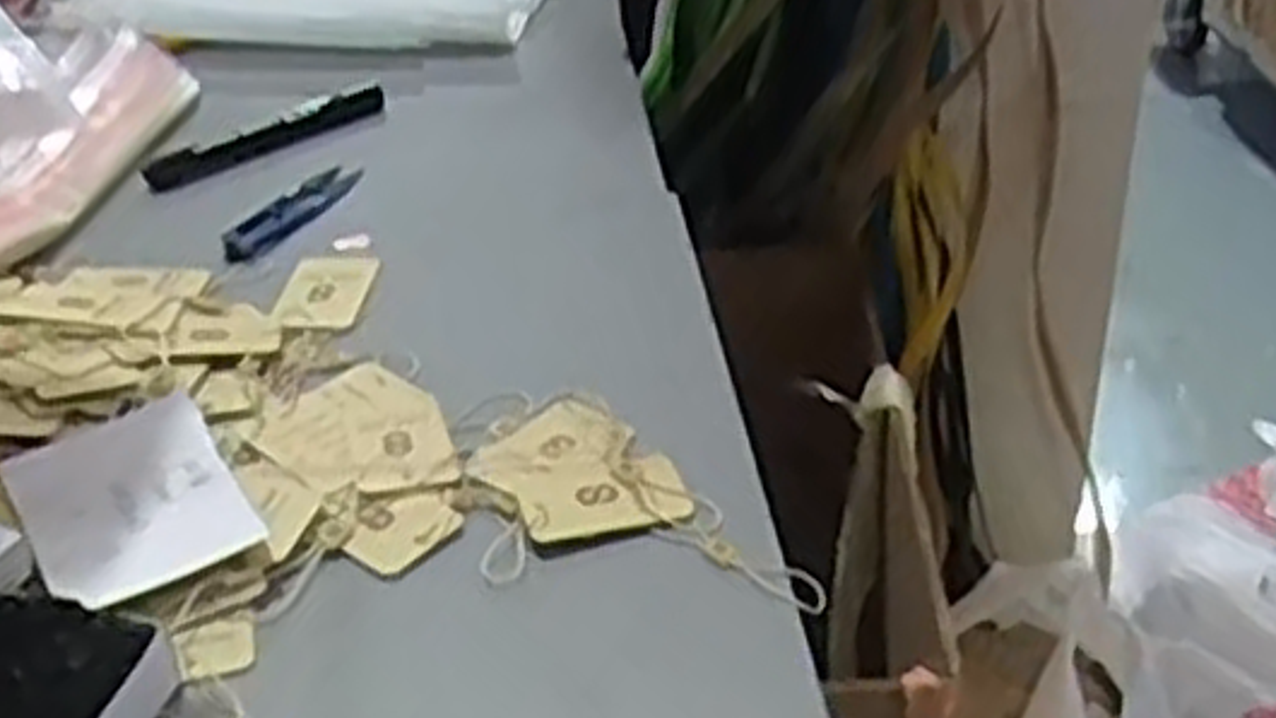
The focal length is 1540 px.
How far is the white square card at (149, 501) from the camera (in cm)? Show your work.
Opposite edges: (30, 547), (226, 463)
Real span ≈ 8.0 cm
Span in the image = sqrt((226 - 30)^2 + (547 - 463)^2) = 213 px
Depth = focal length * real span / span in the image = 1540 * 8.0 / 213 = 57.8 cm
